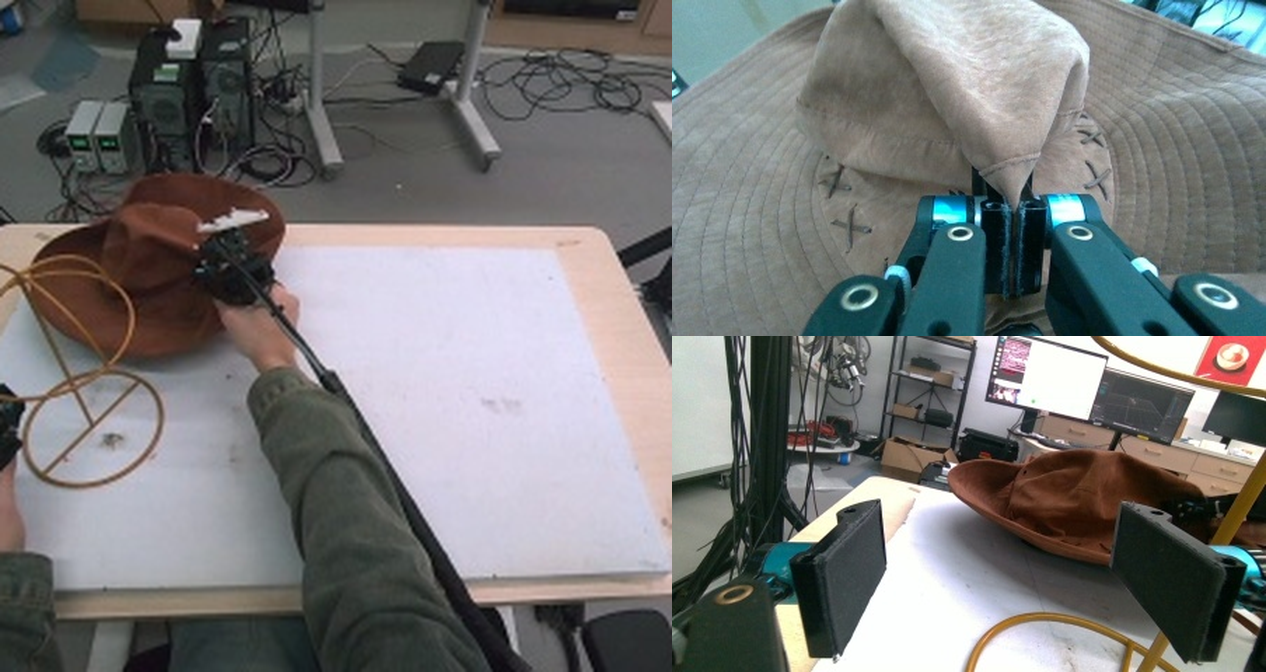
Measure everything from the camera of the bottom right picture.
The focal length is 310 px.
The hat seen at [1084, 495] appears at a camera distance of 12.1 inches.
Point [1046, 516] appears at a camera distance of 12.5 inches.
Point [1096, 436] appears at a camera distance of 101.7 inches.
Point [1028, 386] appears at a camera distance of 66.3 inches.
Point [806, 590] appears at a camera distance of 2.6 inches.
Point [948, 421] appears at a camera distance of 119.3 inches.
